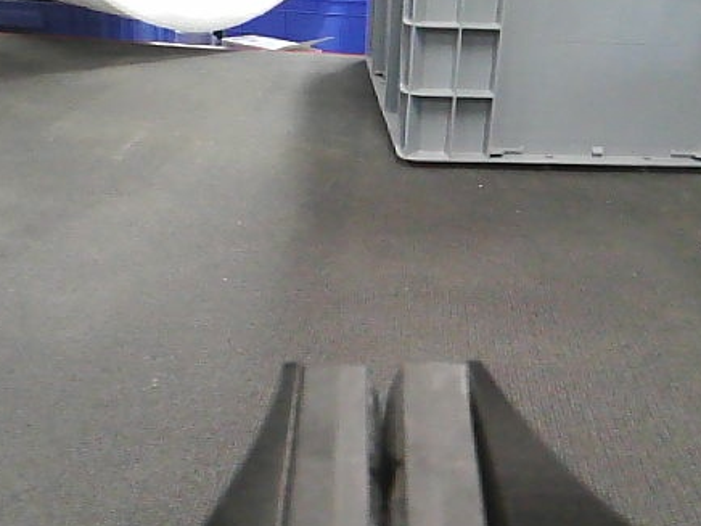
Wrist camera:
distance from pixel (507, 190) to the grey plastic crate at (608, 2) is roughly 19.9 centimeters
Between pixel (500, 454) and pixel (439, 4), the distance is 68.6 centimeters.
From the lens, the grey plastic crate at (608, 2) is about 71.8 centimeters away.
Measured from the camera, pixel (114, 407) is 41.3 centimeters away.
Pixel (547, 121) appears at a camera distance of 76.2 centimeters.
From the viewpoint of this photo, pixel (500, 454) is 8.8 centimeters away.
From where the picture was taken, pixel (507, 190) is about 72.8 centimeters away.
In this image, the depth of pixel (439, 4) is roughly 71.9 centimeters.
